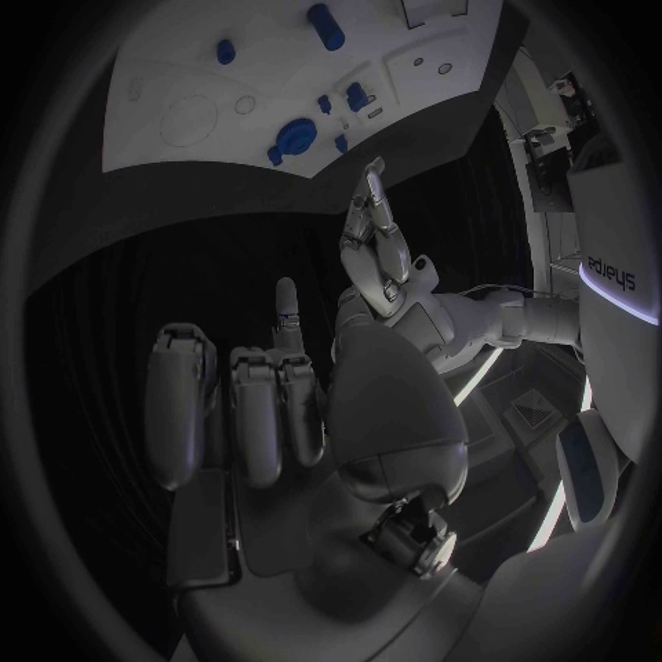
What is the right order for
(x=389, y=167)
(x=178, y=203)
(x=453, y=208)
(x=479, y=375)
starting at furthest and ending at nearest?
(x=479, y=375), (x=453, y=208), (x=389, y=167), (x=178, y=203)

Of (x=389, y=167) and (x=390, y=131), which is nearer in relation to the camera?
(x=390, y=131)

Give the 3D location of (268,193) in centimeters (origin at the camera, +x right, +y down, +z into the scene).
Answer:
(-13.5, -25.3, 37.0)

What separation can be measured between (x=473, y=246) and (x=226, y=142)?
1617 millimetres

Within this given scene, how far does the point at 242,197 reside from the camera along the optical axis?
327 mm

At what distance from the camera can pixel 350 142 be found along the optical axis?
0.958 ft

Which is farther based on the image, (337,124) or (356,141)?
(356,141)

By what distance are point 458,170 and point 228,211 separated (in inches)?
61.25

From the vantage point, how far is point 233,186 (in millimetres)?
275

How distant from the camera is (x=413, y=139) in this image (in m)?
0.332

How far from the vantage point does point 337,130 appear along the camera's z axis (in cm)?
24.2

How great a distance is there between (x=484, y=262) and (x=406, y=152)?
1263 millimetres

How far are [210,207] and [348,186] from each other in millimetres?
438

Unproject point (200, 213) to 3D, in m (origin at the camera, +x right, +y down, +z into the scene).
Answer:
(-0.250, -0.187, 0.288)

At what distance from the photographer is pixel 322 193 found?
0.519 meters

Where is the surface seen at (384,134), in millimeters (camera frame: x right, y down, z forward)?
(118, -325, 290)

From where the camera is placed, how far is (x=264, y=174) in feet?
0.944

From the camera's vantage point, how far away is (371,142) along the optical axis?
313mm

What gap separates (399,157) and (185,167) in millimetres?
524

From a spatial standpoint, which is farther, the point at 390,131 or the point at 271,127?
the point at 390,131

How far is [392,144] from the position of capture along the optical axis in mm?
337

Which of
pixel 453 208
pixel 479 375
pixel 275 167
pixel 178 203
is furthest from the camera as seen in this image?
pixel 479 375

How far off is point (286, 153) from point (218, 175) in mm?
110
